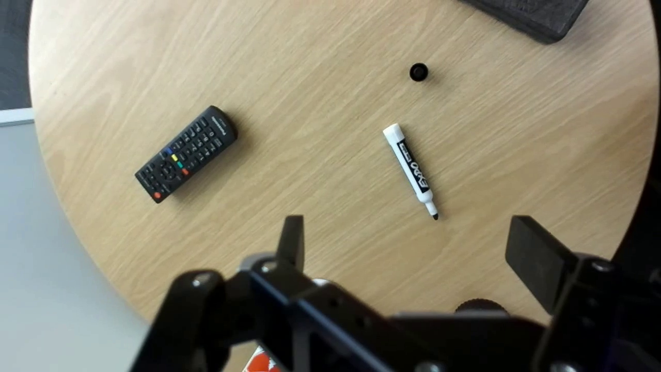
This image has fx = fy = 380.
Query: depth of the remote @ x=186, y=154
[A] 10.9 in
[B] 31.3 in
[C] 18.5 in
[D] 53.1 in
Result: [C]
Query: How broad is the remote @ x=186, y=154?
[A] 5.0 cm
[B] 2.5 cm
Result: [A]
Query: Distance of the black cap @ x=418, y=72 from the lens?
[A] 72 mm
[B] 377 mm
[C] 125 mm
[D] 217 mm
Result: [B]
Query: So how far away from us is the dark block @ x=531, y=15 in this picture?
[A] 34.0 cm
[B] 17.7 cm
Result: [A]
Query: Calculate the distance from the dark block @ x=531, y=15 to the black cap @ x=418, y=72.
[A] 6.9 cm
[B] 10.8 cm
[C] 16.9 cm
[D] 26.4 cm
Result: [B]
